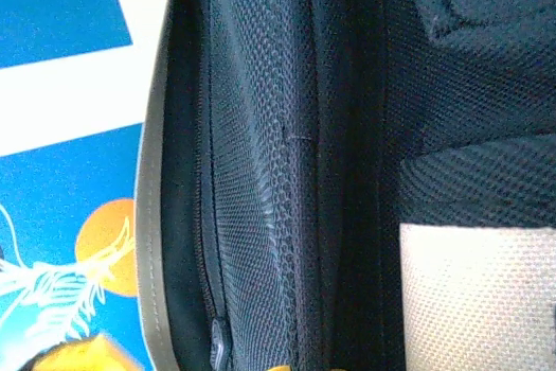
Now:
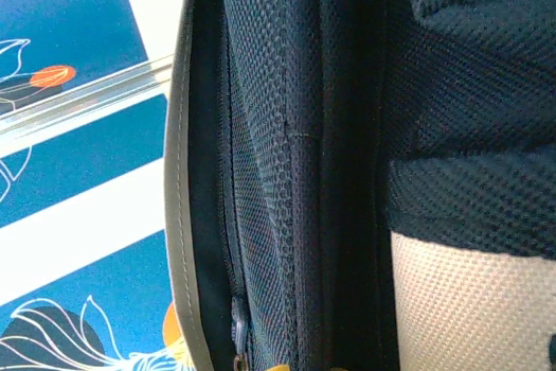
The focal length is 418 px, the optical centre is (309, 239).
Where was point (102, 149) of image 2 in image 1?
[24, 25]
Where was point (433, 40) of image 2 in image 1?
moved
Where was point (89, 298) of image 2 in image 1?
out of view
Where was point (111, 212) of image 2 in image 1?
[29, 103]
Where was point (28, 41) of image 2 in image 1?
out of view
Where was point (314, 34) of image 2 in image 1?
moved
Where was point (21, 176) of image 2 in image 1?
out of view
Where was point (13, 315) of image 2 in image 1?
out of view
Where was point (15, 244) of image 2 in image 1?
out of view
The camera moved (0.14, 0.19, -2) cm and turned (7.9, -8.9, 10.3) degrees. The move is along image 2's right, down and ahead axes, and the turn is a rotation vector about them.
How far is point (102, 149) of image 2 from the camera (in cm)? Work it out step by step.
Same point in image 1: (24, 25)
Lens distortion: small
Corrected for the turn = (24, 25) rotated by (-7.9, 8.9, -10.3) degrees = (98, 149)
Shift in x = 98 − 102 = -4 px, too small to triangulate
Depth ≈ 68.0 cm
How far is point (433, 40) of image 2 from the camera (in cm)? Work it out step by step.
Same point in image 1: it moved, so can't triangulate
Depth ≈ 6.8 cm
